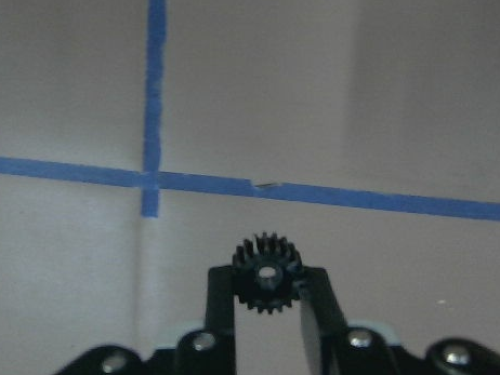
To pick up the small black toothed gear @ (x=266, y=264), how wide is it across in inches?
0.8 inches.
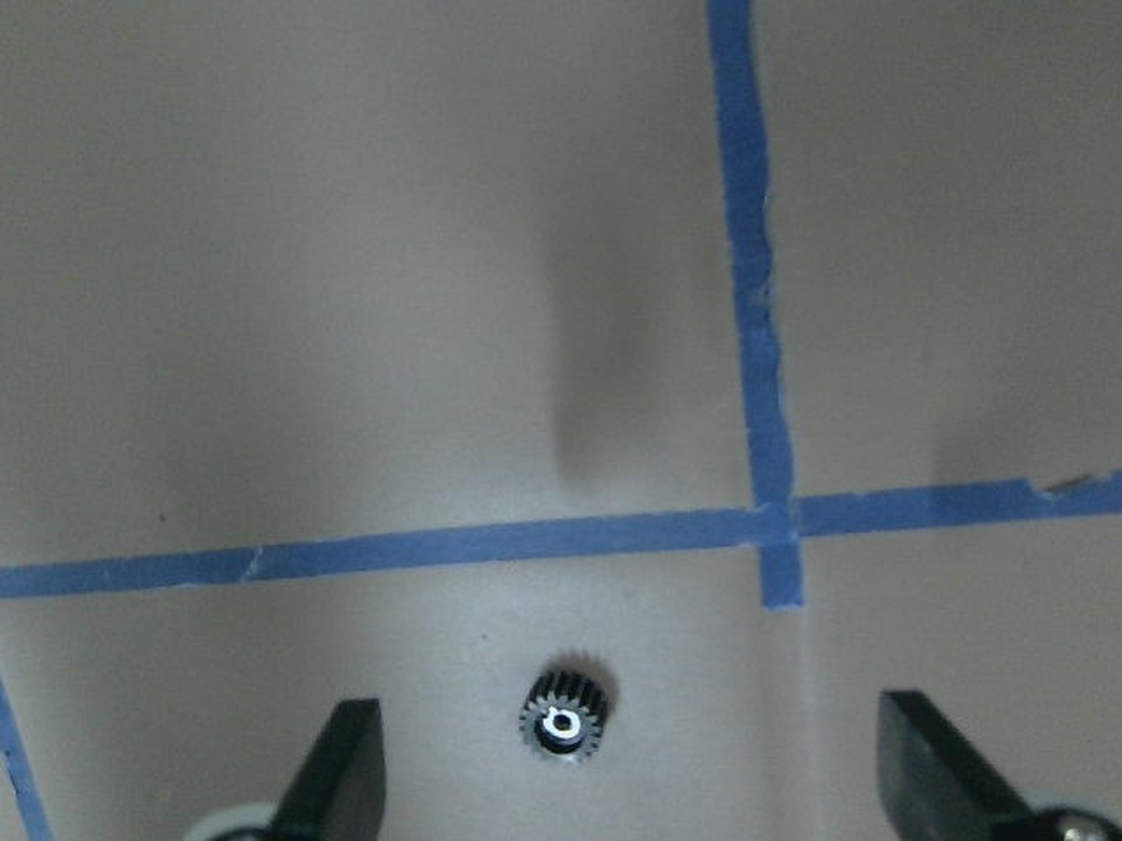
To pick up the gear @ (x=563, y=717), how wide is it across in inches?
0.9 inches.
